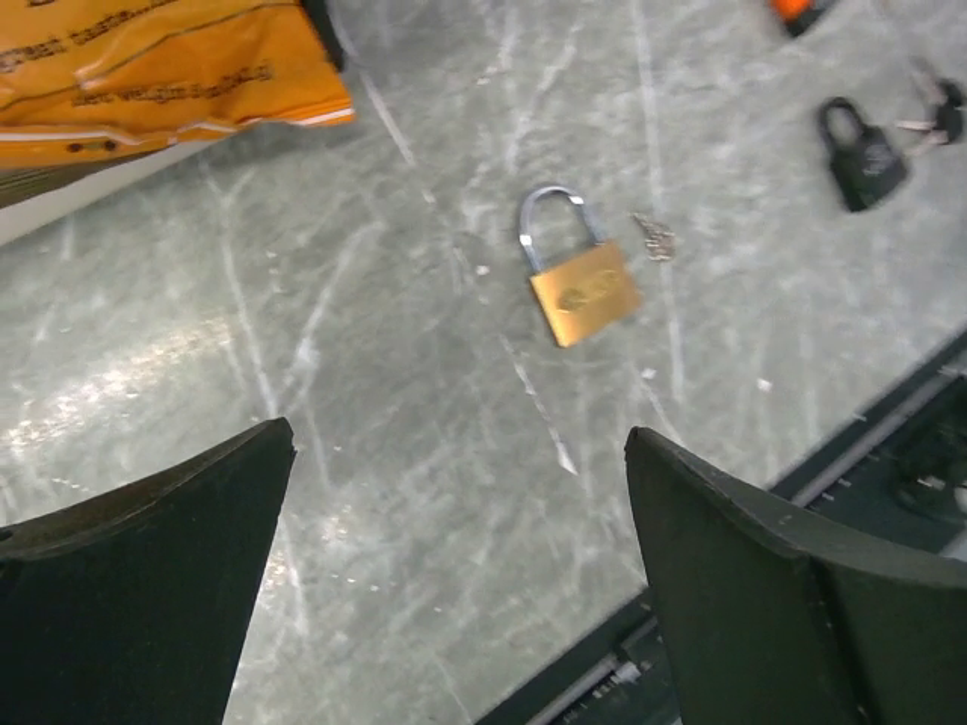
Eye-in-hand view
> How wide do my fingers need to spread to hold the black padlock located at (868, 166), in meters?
0.045 meters
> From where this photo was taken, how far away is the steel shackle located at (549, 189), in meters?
0.394 meters
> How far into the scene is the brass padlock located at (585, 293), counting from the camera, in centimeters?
39.1 centimeters
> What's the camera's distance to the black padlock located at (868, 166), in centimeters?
45.7 centimeters
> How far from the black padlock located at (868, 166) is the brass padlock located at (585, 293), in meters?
0.266 meters
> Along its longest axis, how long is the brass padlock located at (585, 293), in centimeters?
10.2 centimeters
